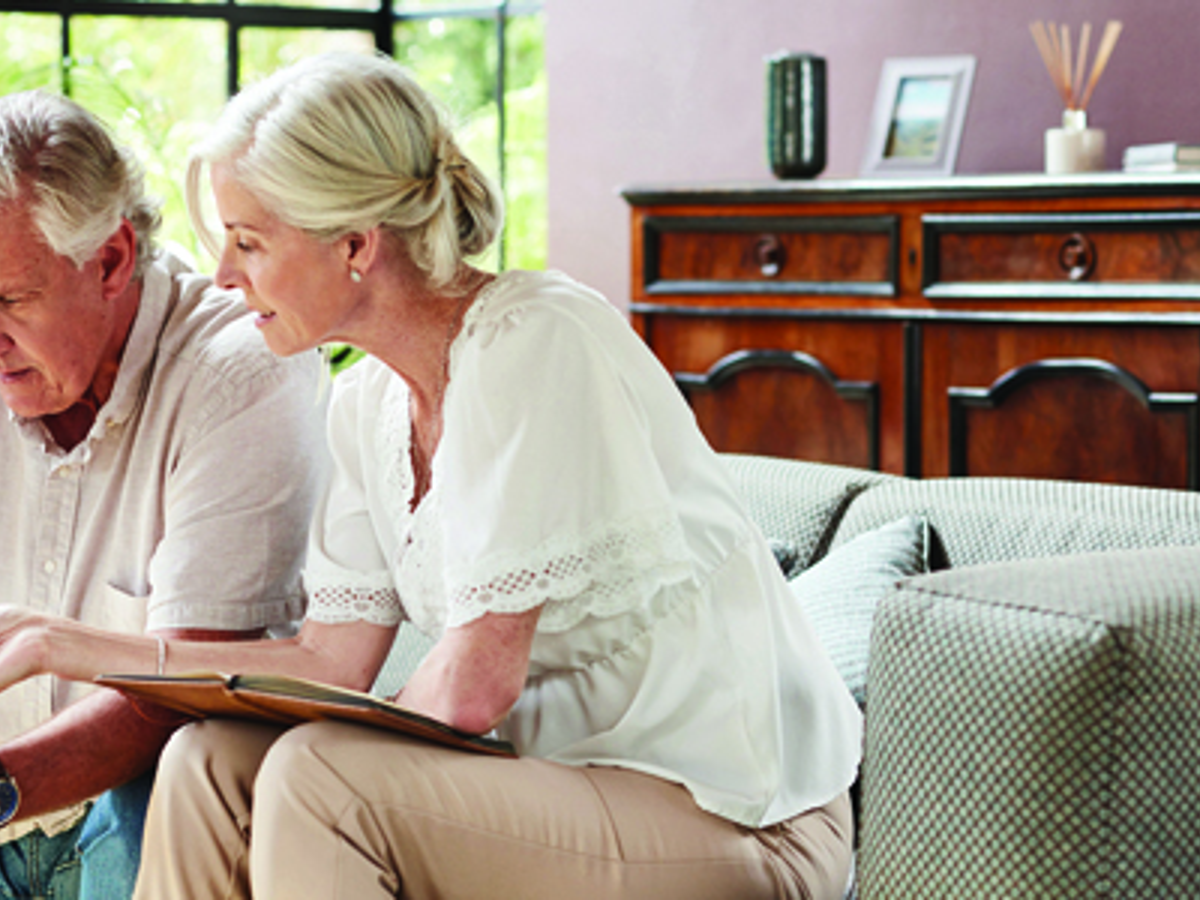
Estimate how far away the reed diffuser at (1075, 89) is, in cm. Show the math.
Edges: (1073, 25), (1075, 174)
Physical size ≈ 27.1 cm
Size in the image = sqrt((1075 - 1073)^2 + (174 - 25)^2) = 149 px
Focal length ≈ 2060 px
Depth = focal length * physical size / size in the image = 2060 * 27.1 / 149 = 374.7 cm
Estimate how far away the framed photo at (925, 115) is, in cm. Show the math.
Edges: (918, 56), (918, 175)
Physical size ≈ 22.6 cm
Size in the image = 175 - 56 = 119 px
Depth = focal length * physical size / size in the image = 2060 * 22.6 / 119 = 391.2 cm
